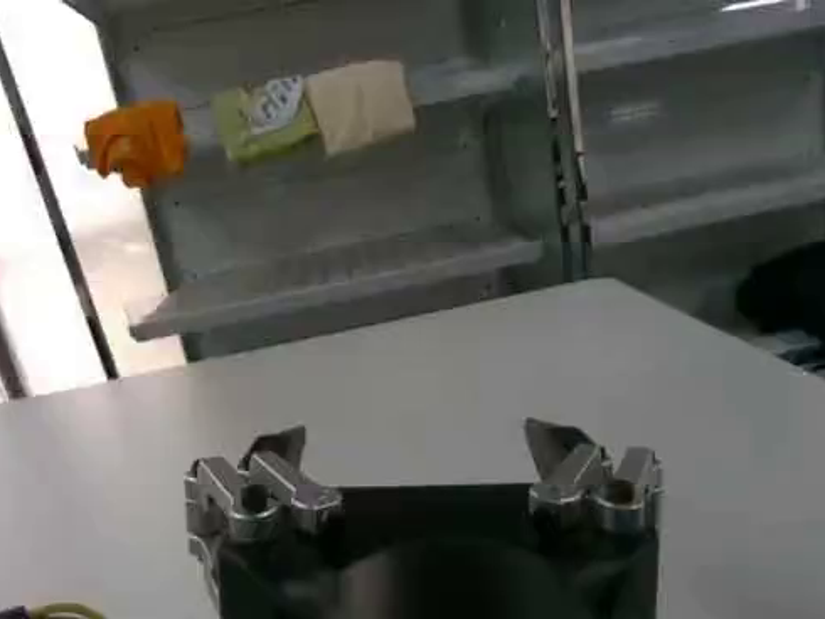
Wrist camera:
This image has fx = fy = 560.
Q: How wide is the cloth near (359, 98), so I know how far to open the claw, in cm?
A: 19 centimetres
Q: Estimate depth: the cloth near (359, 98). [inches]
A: 43 inches
